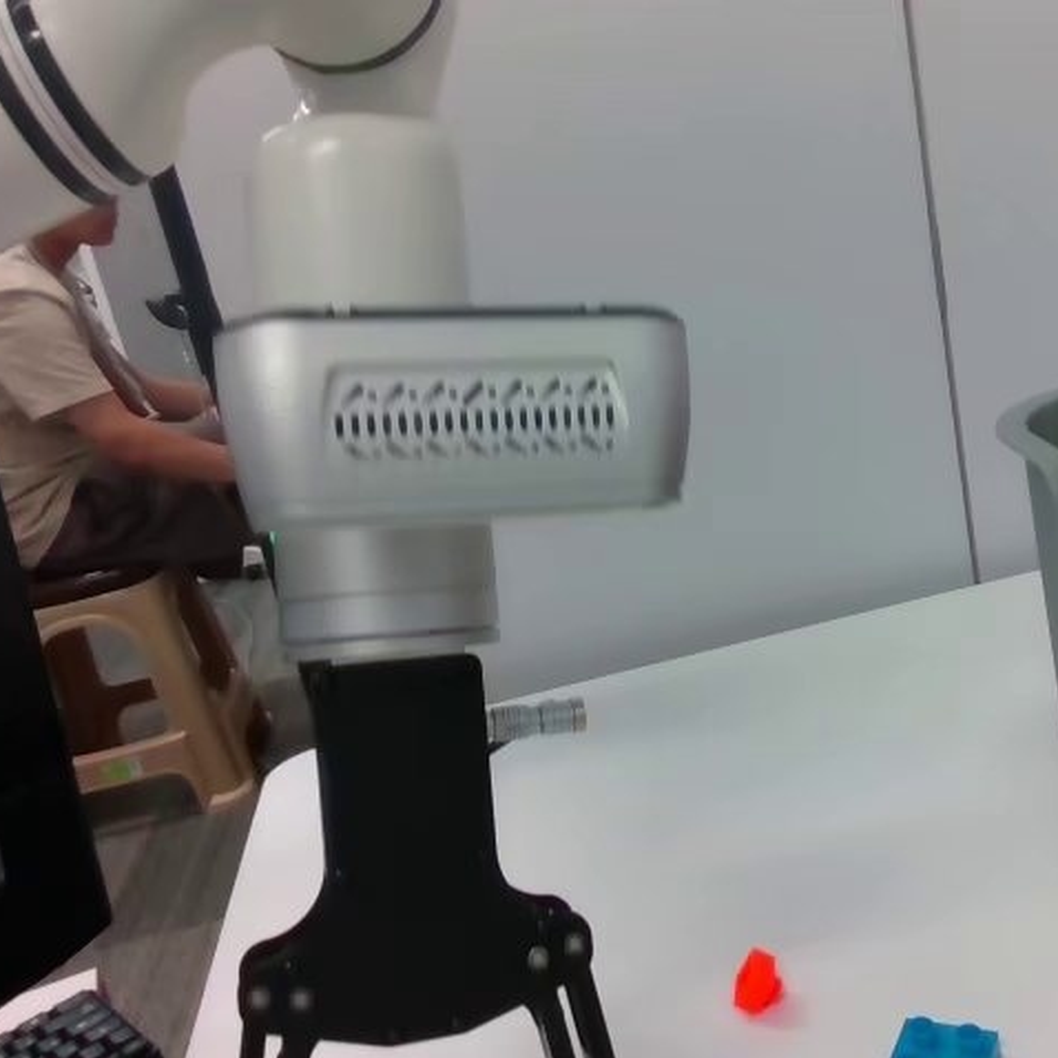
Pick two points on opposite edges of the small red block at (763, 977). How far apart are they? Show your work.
True span ~ 2.1 cm
Edge pixels: (746, 1012), (774, 956)
Span in pixels = sqrt((774 - 746)**2 + (1012 - 956)**2) = 63 px
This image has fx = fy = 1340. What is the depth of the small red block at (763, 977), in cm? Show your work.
Distance from the camera = focal length * true span / span in pixels = 1340 * 2.1 / 63 = 44.7 cm
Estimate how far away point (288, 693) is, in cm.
273.4
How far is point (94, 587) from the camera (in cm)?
230.3
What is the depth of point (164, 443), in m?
2.152
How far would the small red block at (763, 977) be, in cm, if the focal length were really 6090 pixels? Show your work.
Distance from the camera = focal length * true span / span in pixels = 6090 * 2.1 / 63 = 203.0 cm
